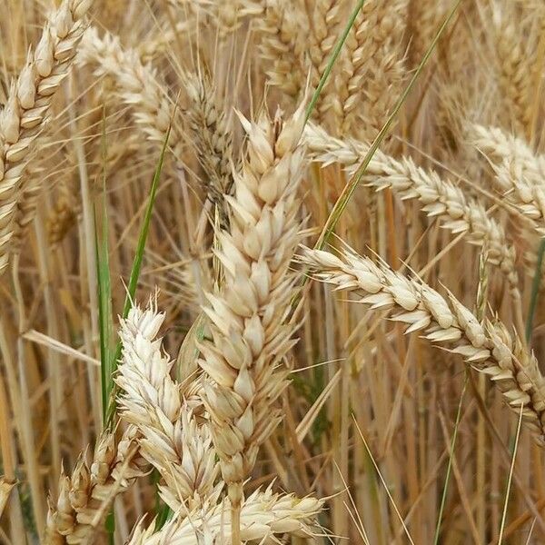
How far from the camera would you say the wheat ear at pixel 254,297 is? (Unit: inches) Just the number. 10.2
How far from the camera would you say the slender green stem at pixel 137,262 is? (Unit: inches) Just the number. 13.2
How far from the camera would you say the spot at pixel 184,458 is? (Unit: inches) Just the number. 11.1
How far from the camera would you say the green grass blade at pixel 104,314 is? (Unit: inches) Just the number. 13.8
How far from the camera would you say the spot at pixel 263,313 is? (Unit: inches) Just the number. 10.3
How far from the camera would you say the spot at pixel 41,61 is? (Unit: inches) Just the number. 14.3
